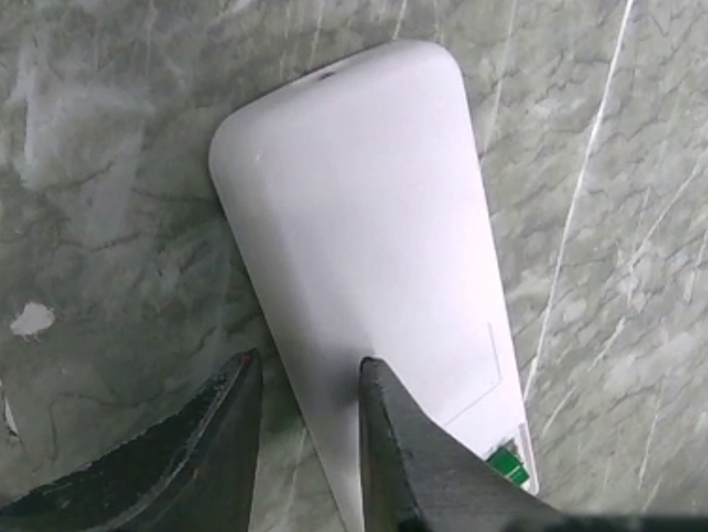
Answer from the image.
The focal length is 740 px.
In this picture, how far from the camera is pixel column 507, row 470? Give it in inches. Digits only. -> 7.4
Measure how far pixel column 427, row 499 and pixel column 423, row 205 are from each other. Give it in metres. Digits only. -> 0.080
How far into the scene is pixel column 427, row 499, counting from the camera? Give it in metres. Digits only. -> 0.078
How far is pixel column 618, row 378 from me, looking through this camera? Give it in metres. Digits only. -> 0.242
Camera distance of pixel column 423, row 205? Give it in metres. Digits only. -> 0.149
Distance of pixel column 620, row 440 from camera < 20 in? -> yes
